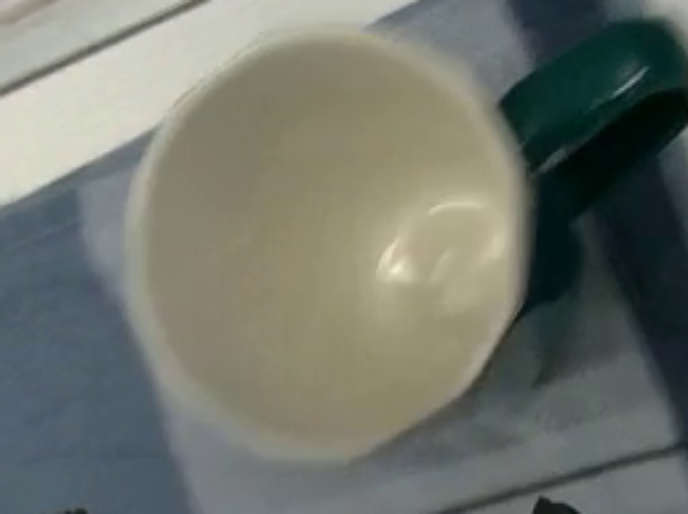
Q1. Which has more distance from the camera: the mug at (x=329, y=241) or pixel (x=430, y=30)?
A1. pixel (x=430, y=30)

Q2. What is the depth value of pixel (x=348, y=41)? A rough figure will do. Write numbers in words.
A2. two hundred two millimetres

Q3. What depth would a depth sensor at the camera report for pixel (x=337, y=323)? A rough figure will do. Write numbers in words.
A3. two hundred eleven millimetres

Q4. What's the z-distance of pixel (x=668, y=459) from the camera? A rough figure will do. Write numbers in words.
A4. two hundred seventy-eight millimetres

